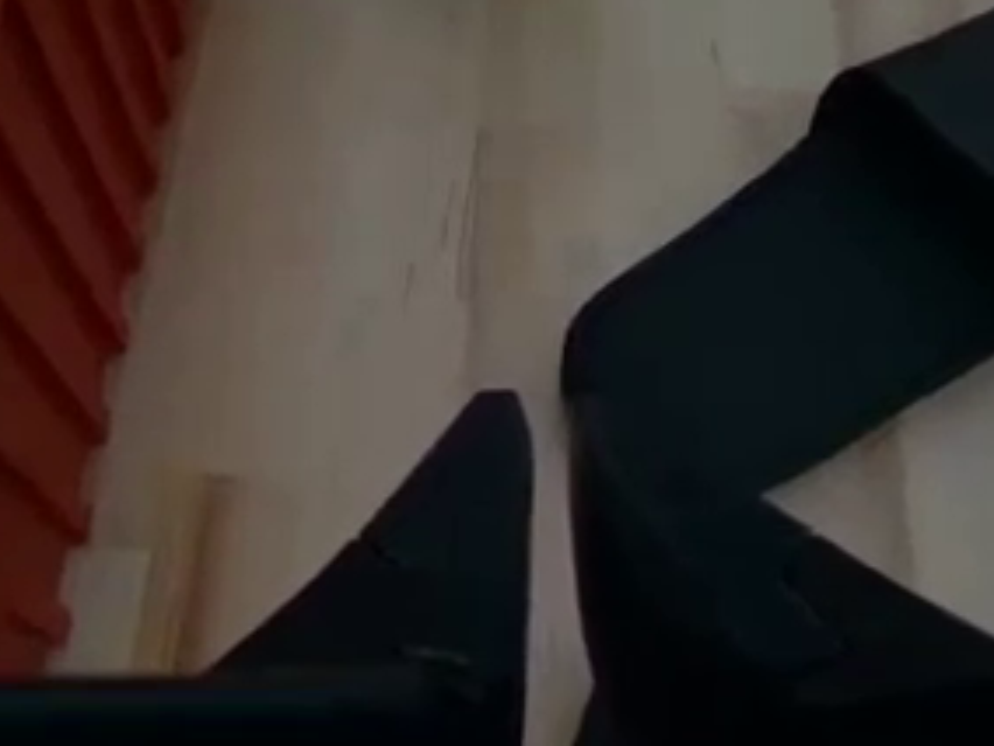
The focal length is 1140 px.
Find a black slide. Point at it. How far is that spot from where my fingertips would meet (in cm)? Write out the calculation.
Where the fingertips would meet: pixel (551, 456), depth: about 11.0 cm
Black slide: pixel (992, 176), depth: about 32.5 cm
Forward = object depth - fingertip depth = 32.5 - 11.0 = 21.5 cm
Right of the fingertips: about 14.7 cm
Down from the fingertips: about -4.2 cm
Distance = sqrt(forward^2 + right^2 + down^2) = sqrt(21.5^2 + 14.7^2 + (-4.2)^2) = 26.4 cm
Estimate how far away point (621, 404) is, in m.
0.337
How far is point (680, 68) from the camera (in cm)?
42.2
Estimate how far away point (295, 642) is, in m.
0.061
